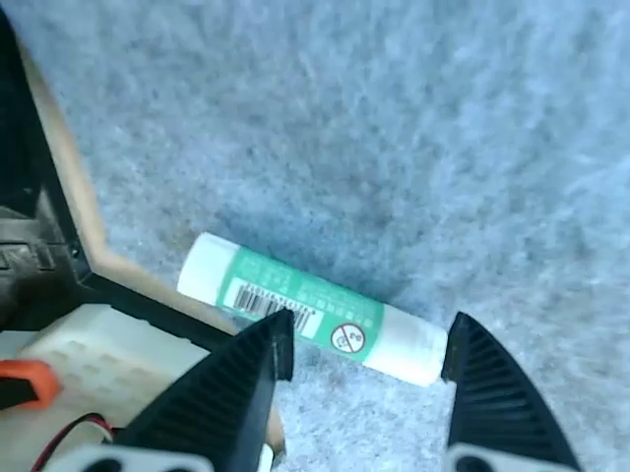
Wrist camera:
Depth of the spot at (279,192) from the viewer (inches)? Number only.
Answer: 5.2
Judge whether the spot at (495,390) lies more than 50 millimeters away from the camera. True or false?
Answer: True
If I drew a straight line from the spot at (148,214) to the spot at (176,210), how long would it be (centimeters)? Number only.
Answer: 1.0
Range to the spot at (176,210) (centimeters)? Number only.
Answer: 13.9
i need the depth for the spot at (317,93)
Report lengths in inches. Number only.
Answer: 4.7
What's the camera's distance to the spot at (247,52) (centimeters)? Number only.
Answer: 11.6
